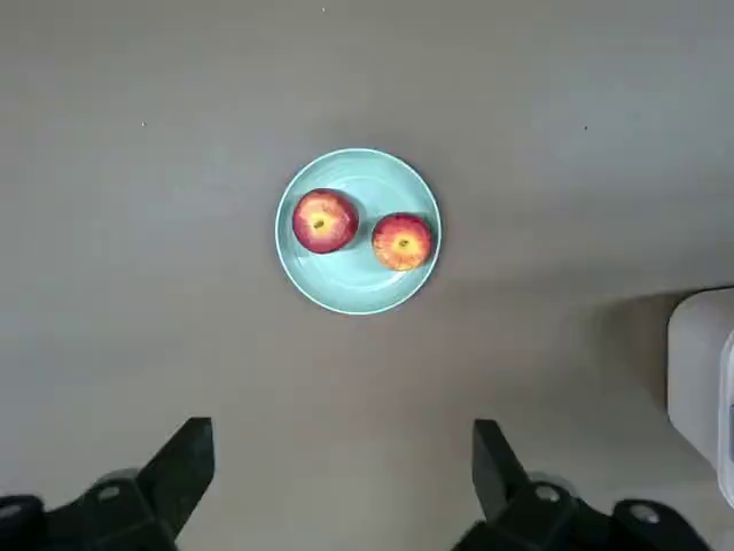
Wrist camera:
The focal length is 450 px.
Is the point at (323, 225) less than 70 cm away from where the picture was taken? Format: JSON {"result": true}
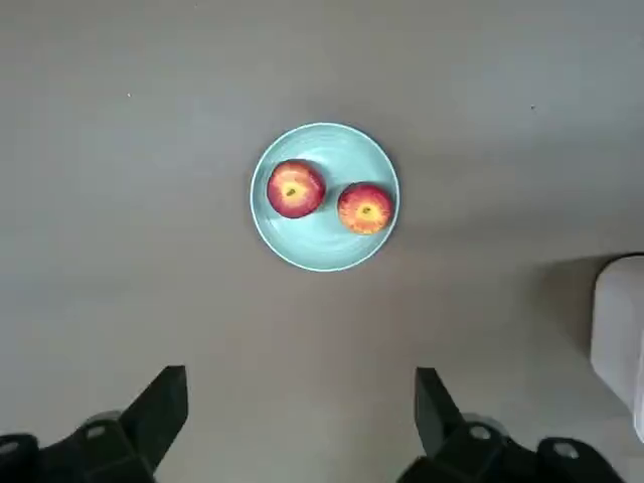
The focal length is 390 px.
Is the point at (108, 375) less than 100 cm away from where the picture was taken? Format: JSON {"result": true}
